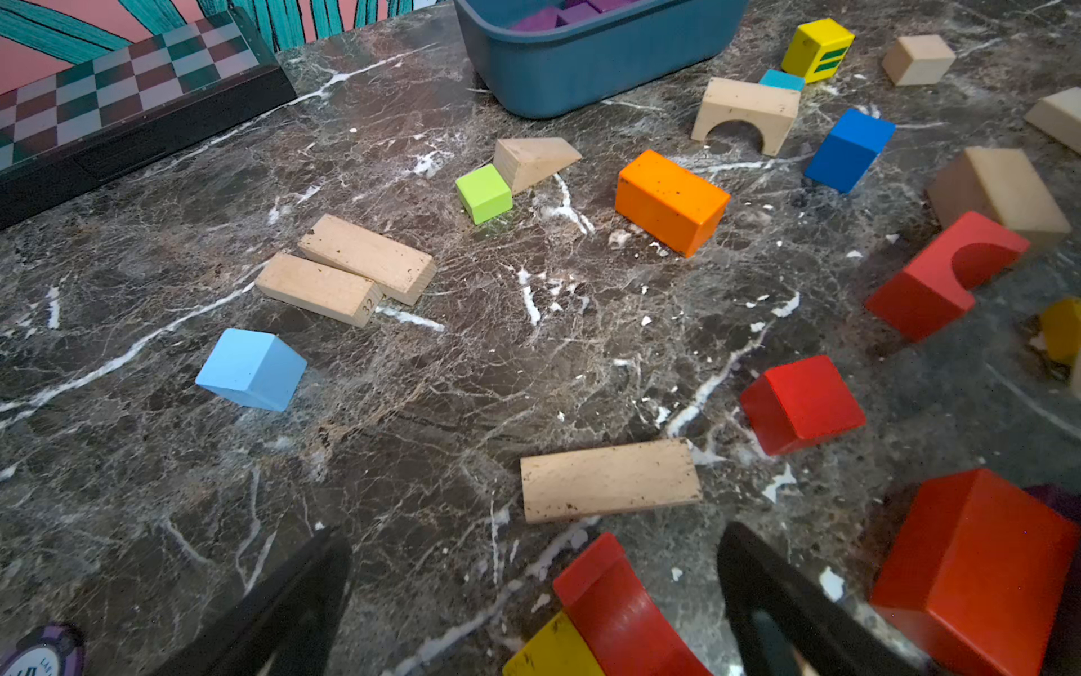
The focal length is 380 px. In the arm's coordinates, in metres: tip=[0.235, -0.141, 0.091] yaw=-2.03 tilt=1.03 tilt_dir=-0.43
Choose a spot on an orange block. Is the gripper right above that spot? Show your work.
Orange block: at (670, 203)
Spot straight below the gripper: (543, 558)
Offset right in the picture ≈ 0.078 m
Offset up in the picture ≈ 0.163 m
Picture right, in the arm's axes = (cos(yaw), sin(yaw)) = (cos(-2.03), sin(-2.03)) = (-0.443, -0.896)
Picture up, in the arm's axes = (-sin(yaw), cos(yaw)) = (0.896, -0.443)
Move = offset right × picture right + offset up × picture up = 0.078 × (-0.443, -0.896) + 0.163 × (0.896, -0.443) = (0.111, -0.142) m
Goal = tip + move = (0.235, -0.141) + (0.111, -0.142) = (0.346, -0.283) m
Distance to move = √(0.111² + (-0.142)²) = 0.180 m
Lined up (within 0.02 m)? 0.180 ≥ 0.02, so no
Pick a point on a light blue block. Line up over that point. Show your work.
Light blue block: at (253, 369)
Spot straight below the gripper: (543, 558)
Offset right in the picture ≈ -0.137 m
Offset up in the picture ≈ 0.075 m
Picture right, in the arm's axes = (cos(yaw), sin(yaw)) = (cos(-2.03), sin(-2.03)) = (-0.443, -0.896)
Picture up, in the arm's axes = (-sin(yaw), cos(yaw)) = (0.896, -0.443)
Move = offset right × picture right + offset up × picture up = -0.137 × (-0.443, -0.896) + 0.075 × (0.896, -0.443) = (0.128, 0.090) m
Goal = tip + move = (0.235, -0.141) + (0.128, 0.090) = (0.363, -0.051) m
Distance to move = √(0.128² + 0.090²) = 0.156 m
Lined up before the move (within 0.02 m)? 0.156 ≥ 0.02, so no
